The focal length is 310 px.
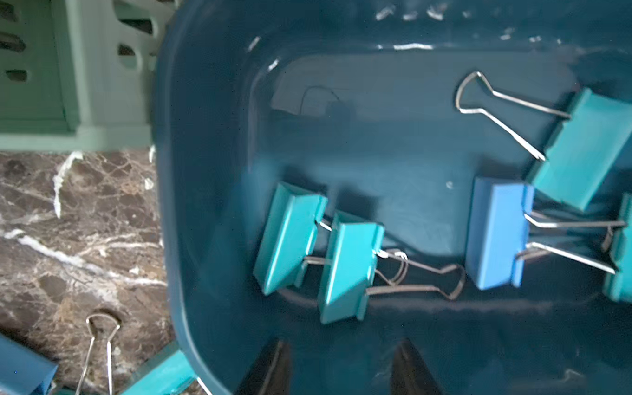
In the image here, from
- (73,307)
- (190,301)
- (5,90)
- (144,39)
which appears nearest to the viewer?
(144,39)

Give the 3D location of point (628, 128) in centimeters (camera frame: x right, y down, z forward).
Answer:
(14.5, -3.0, 13.3)

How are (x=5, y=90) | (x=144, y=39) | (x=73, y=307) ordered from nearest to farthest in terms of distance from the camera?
(x=144, y=39) → (x=5, y=90) → (x=73, y=307)

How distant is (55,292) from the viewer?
0.201 m

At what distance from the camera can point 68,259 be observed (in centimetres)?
19.5

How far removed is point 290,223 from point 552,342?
146 millimetres

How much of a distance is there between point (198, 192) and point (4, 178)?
13.4 cm

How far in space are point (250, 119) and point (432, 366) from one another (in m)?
0.145

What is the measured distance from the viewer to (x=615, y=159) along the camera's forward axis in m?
0.136

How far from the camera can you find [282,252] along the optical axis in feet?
0.528

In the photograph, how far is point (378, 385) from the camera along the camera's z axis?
0.144m

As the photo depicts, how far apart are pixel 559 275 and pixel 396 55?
14.4cm

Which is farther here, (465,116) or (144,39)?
(465,116)

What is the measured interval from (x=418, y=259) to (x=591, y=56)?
13.1cm

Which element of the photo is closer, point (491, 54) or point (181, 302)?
point (181, 302)

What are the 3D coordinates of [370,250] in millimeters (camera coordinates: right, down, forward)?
(28, 25, 161)

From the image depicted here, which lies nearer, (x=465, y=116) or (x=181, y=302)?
(x=181, y=302)

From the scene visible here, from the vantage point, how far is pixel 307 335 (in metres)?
0.166

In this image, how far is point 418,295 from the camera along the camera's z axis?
0.179m

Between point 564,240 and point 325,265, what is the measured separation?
131mm

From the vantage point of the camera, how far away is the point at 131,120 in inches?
3.92

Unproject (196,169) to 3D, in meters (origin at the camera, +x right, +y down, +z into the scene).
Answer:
(-0.049, -0.011, 0.132)

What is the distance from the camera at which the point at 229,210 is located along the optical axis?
0.163 meters
